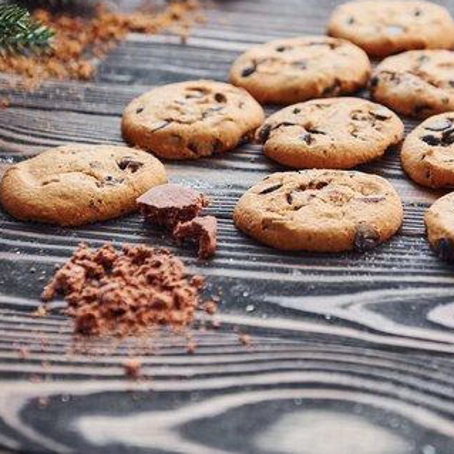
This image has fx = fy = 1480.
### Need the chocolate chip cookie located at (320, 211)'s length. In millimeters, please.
Approx. 61mm

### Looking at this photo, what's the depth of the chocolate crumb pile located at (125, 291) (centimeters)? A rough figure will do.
Approx. 51cm

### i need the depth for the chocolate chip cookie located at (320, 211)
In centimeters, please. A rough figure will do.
Approx. 54cm

